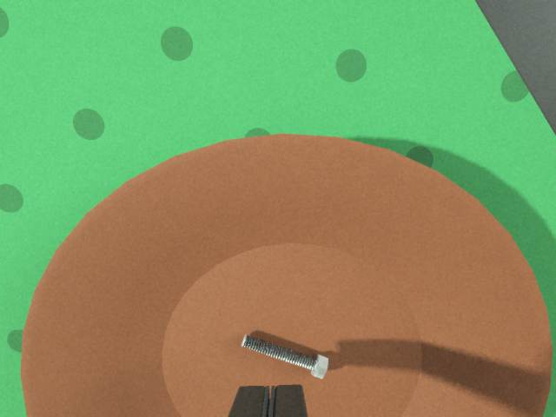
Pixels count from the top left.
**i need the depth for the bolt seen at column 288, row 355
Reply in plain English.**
The bolt seen at column 288, row 355 has a depth from the camera of 13.2 centimeters.

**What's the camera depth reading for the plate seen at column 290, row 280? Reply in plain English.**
The camera is separated from the plate seen at column 290, row 280 by 13.0 centimeters.

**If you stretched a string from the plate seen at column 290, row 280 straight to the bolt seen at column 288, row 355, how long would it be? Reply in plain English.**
distance from the plate seen at column 290, row 280 to the bolt seen at column 288, row 355 is roughly 3.0 centimeters

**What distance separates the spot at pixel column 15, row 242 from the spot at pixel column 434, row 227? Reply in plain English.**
The real-world distance between the spot at pixel column 15, row 242 and the spot at pixel column 434, row 227 is approximately 15.3 centimeters.

